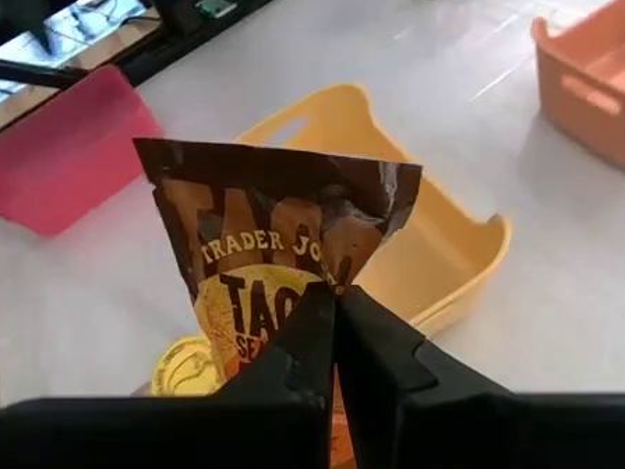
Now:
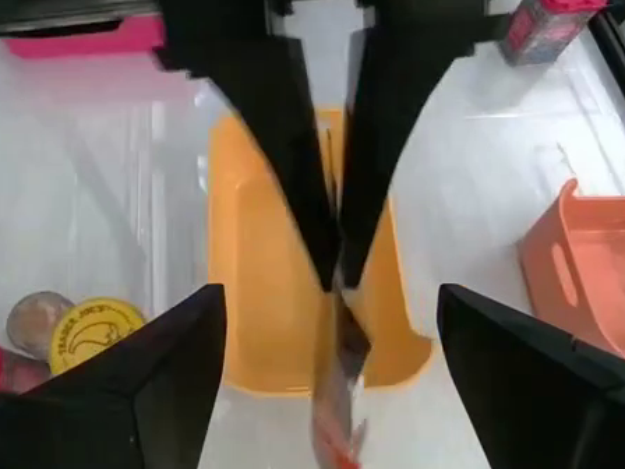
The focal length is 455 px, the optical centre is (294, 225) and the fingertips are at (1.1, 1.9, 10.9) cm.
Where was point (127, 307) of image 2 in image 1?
[197, 336]
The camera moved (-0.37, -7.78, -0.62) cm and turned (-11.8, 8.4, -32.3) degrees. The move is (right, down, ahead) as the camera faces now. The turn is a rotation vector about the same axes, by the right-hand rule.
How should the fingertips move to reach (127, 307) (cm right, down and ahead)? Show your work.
Match in image 1: (197, 336)
Lens distortion: small
Without the rotation = (197, 336) rotated by (11.8, -8.4, 32.3) degrees = (109, 158)
Shift in y = 158 - 307 = -149 px
Pixels from centre = 158 - 225 = -67 px
Depth = (focal length * move down - pixels from centre * move ahead) / shift = (455 * (-7.78) - (-67) * (-0.62)) / (-149) = (-3539.9 - 41.54) / (-149) = -3581.44 / (-149) = 24.0 cm
Right of the camera = (x - centre x) * depth / focal length = (127 - 294) * 24.0 / 455 = -8.8 cm
Down from the camera = (y - centre y) * depth / focal length = (307 - 225) * 24.0 / 455 = 4.3 cm
From the fingertips = (right, down, depth) - fingertips = (-8.8, 4.3, 24.0) - (1.1, 1.9, 10.9) = (-9.9, 2.4, 13.1) cm
Between the fingers? no
